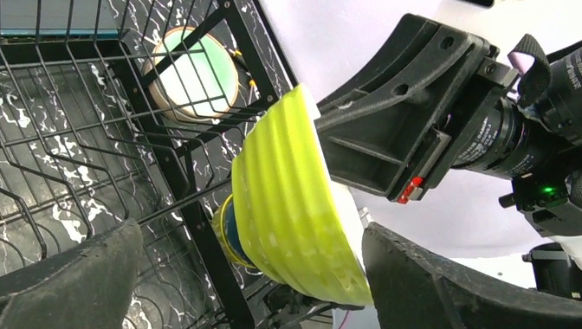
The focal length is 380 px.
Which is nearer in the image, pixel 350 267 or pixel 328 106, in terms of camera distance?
pixel 350 267

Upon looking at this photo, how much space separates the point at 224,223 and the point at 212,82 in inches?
7.34

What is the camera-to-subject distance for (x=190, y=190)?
0.459m

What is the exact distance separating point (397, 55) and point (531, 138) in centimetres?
11.6

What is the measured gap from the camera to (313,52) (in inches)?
32.97

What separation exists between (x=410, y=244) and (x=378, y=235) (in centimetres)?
1.7

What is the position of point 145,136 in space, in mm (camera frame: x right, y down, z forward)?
(-203, -39, 505)

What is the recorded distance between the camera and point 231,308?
0.485m

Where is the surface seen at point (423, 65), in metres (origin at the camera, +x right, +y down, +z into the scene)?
(0.069, -0.052, 0.207)

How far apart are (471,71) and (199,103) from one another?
320 mm

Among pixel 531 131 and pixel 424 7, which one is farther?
pixel 424 7

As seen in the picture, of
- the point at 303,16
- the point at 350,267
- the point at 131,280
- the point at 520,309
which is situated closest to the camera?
the point at 520,309

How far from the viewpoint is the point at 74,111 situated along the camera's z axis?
0.442 metres

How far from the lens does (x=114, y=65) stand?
1.548 ft

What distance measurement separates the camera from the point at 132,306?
0.420m

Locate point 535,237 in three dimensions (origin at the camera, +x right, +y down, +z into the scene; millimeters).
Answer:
(437, 132, 702)

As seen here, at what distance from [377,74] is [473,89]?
51 millimetres

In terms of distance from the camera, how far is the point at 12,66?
385 millimetres

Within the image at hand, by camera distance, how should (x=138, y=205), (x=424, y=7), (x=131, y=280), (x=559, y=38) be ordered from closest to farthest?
(x=131, y=280) < (x=138, y=205) < (x=559, y=38) < (x=424, y=7)

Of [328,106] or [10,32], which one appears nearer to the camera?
[328,106]

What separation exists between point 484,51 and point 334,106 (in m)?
0.082

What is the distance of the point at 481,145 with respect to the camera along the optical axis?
0.244 metres

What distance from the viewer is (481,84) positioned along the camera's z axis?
0.211 meters
